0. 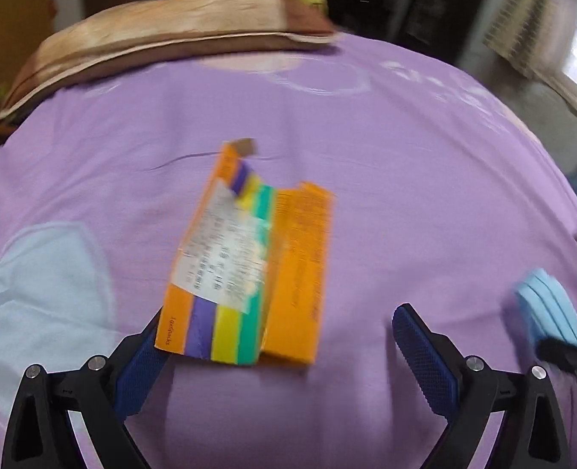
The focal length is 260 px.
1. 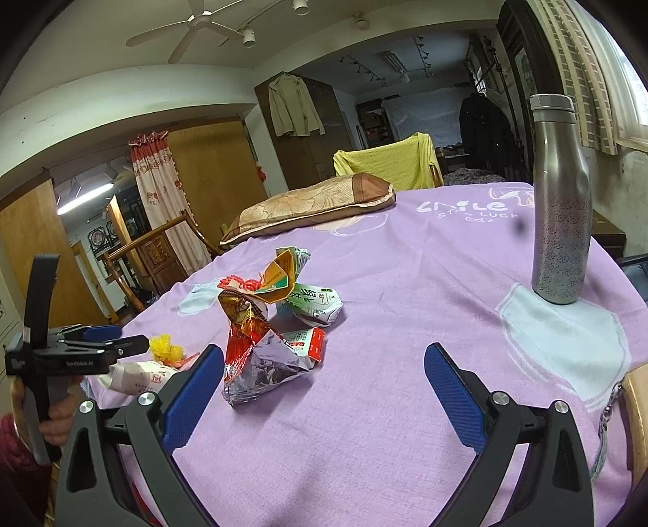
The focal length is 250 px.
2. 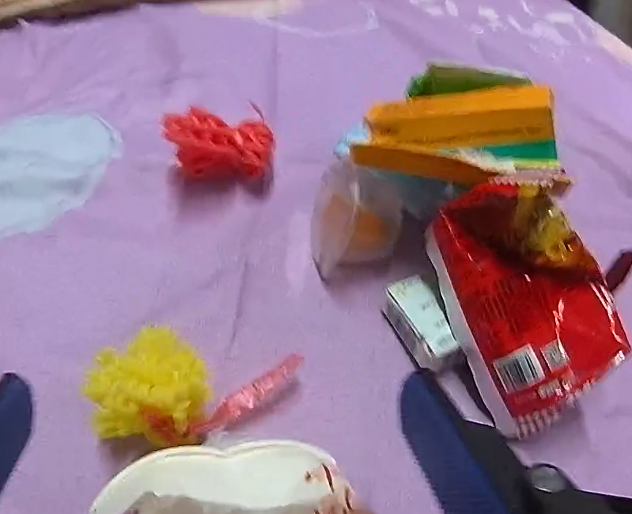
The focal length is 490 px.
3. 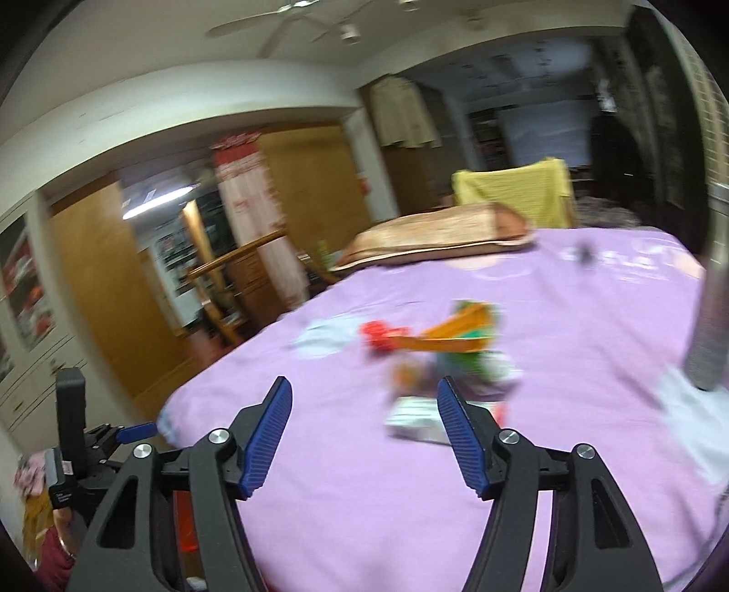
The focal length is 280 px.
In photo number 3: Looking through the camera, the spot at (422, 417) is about 0.253 meters away.
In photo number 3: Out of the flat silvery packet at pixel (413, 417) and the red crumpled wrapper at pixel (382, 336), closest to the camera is the flat silvery packet.
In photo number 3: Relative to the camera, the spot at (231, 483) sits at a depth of 0.059 meters.
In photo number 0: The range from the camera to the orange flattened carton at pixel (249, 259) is 0.117 meters.
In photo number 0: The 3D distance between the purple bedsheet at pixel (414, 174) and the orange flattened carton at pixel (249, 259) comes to 0.157 meters.
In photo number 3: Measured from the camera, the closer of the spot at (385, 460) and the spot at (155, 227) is the spot at (385, 460).
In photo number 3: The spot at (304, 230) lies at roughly 2.239 meters from the camera.
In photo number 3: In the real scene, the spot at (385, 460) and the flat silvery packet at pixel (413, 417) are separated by 0.050 meters, point to point.
